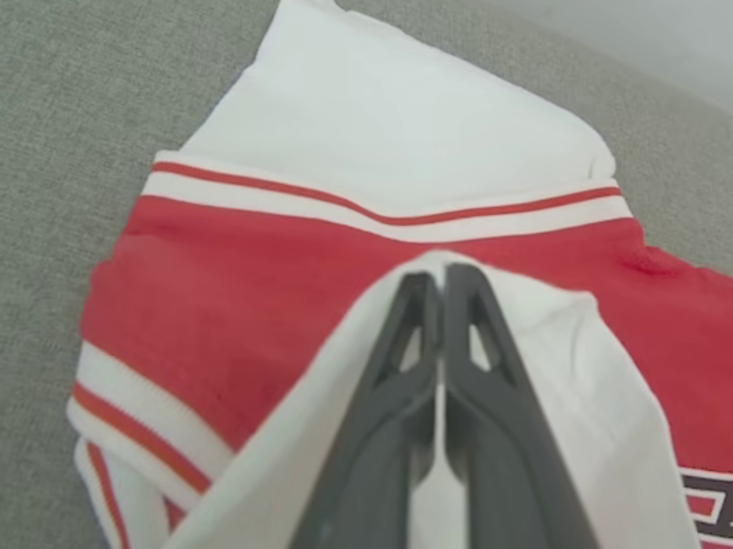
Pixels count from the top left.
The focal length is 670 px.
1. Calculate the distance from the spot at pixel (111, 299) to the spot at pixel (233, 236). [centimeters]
3.7cm
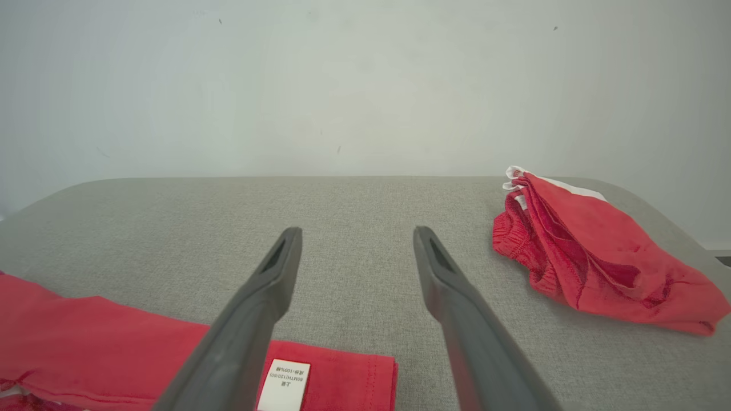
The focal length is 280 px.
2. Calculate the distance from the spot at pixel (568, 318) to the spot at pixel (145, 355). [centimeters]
32.3cm
